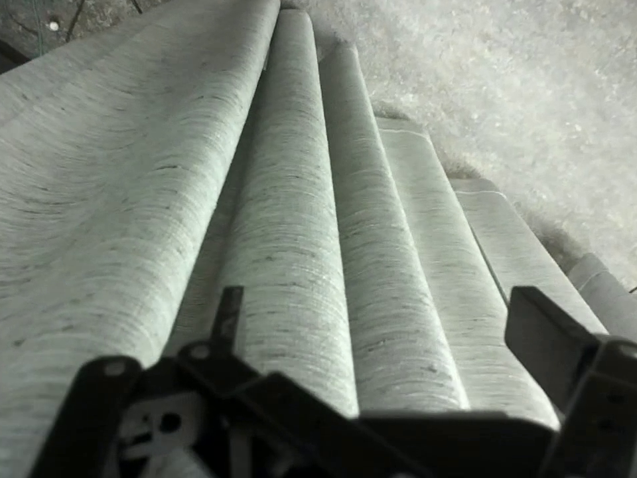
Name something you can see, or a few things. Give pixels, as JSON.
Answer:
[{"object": "floor", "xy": [517, 133]}]

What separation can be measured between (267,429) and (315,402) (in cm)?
1.1

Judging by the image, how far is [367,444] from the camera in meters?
0.08

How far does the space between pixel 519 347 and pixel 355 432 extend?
0.09 m

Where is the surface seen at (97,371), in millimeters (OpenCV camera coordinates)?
(-48, 29, 102)

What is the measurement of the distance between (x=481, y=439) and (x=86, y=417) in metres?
0.07

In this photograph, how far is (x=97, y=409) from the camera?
0.09 m

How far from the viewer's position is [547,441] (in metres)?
0.09

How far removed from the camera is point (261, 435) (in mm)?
88

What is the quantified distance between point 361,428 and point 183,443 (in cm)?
5.3

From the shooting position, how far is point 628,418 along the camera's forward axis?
90 millimetres

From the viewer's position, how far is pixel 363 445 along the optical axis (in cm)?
7.8

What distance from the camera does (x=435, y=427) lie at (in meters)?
0.10

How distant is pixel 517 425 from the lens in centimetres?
9.7

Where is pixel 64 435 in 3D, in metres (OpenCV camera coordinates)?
(-0.046, 0.036, 0.085)
